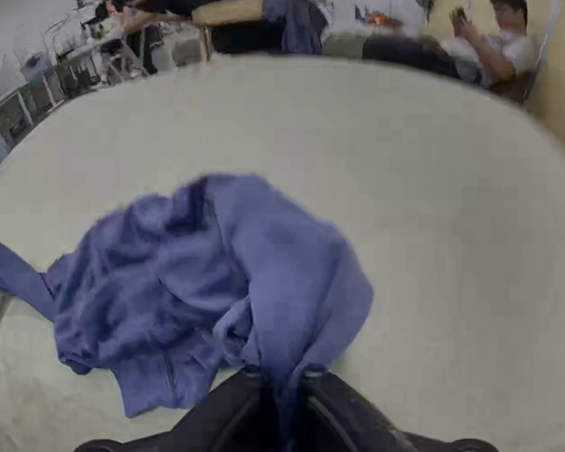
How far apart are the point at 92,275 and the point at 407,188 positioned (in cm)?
35.8

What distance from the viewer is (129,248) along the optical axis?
18.5cm

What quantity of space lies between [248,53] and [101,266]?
3.949 feet

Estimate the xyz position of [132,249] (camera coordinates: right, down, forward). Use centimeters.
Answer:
(-12.2, 1.7, 18.5)

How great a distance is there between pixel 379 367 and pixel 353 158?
0.877ft

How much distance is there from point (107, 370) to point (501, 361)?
1.160 feet

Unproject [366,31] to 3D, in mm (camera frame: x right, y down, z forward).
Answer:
(644, -1561, 1588)

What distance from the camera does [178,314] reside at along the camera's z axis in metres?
0.161

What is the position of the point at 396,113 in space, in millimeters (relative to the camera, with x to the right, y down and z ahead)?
(229, -232, 456)

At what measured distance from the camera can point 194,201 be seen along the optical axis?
0.193 m

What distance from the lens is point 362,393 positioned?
0.158 metres

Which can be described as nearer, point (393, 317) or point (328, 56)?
point (393, 317)

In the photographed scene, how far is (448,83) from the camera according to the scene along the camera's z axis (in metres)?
0.714

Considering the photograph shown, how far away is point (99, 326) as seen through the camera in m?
0.155

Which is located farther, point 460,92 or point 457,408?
point 460,92

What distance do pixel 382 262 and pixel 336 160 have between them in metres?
0.164

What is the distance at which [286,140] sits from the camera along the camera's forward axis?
0.375 metres

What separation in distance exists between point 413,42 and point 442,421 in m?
1.439

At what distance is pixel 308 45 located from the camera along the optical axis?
0.926 meters

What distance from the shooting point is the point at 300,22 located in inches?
33.69

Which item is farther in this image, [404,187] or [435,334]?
[404,187]

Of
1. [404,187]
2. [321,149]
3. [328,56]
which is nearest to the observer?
[404,187]

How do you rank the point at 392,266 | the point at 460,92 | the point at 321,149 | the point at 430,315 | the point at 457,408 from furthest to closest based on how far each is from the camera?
the point at 460,92 → the point at 321,149 → the point at 392,266 → the point at 430,315 → the point at 457,408
